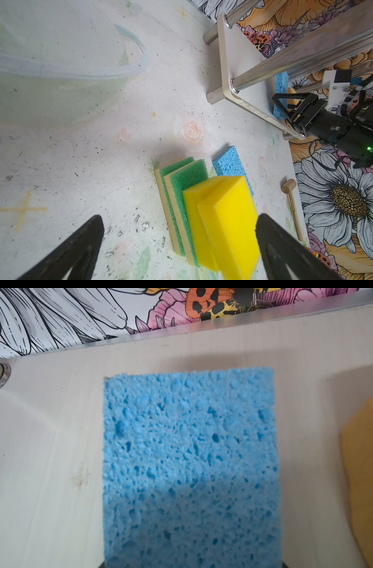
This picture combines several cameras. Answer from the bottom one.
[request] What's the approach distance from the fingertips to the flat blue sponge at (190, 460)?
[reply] 0.006 meters.
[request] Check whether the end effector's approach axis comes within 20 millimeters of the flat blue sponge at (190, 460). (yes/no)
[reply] No.
